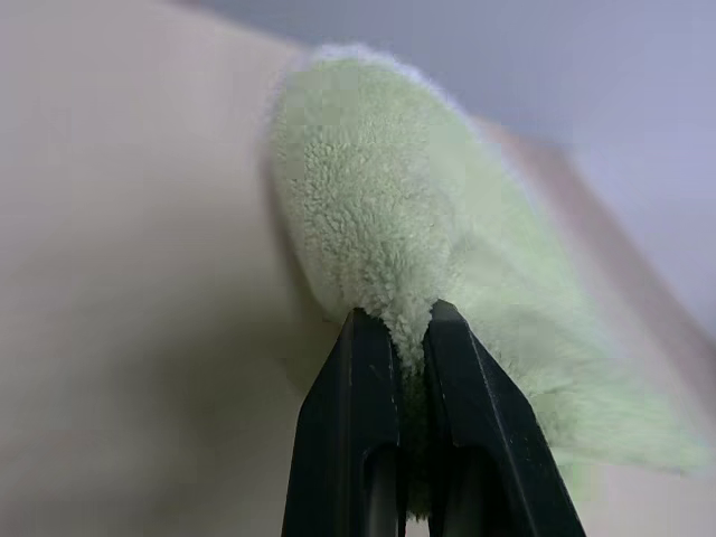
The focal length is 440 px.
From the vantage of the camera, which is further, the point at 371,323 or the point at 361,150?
the point at 361,150

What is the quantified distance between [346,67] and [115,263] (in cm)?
7.4

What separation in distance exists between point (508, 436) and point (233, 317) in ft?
0.223

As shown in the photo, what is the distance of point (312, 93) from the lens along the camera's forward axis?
10.5cm

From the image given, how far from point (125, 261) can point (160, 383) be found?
3.1 cm

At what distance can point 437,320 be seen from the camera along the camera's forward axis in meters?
0.075

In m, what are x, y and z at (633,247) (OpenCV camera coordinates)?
(0.326, -0.027, 0.519)

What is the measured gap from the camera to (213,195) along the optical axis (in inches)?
4.59

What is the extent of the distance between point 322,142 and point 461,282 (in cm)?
4.6

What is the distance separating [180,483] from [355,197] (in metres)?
0.069

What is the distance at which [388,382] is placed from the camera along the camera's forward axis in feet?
0.216

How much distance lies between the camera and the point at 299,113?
106 millimetres

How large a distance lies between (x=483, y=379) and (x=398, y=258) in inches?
1.18

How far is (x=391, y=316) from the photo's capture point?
0.077m

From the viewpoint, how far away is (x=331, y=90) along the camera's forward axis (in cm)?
10.7

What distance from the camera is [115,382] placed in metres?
0.090

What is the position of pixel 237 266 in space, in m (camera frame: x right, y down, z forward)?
(-0.030, -0.001, 0.110)

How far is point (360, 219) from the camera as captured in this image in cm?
9.4

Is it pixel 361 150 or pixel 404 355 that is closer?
pixel 404 355

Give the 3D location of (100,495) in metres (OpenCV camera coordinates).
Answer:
(-0.048, 0.042, 0.081)

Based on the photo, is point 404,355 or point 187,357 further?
point 187,357
